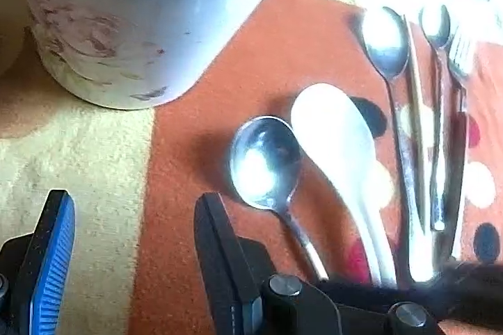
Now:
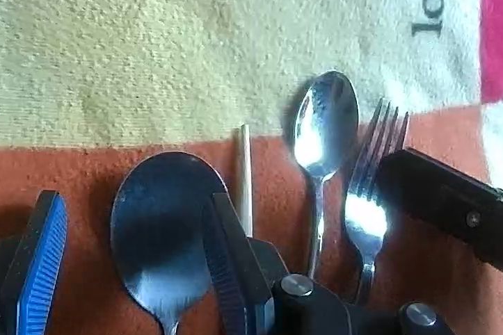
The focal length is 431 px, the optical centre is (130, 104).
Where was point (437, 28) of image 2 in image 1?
out of view
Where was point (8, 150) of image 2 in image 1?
out of view
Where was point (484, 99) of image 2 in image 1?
out of view
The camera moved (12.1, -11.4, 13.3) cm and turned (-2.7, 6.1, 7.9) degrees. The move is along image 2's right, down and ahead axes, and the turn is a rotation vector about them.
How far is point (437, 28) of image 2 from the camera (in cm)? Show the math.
Match in image 1: out of view, so can't triangulate
Depth: about 17.5 cm
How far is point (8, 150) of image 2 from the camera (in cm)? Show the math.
Match in image 1: out of view, so can't triangulate
Depth: about 13.7 cm
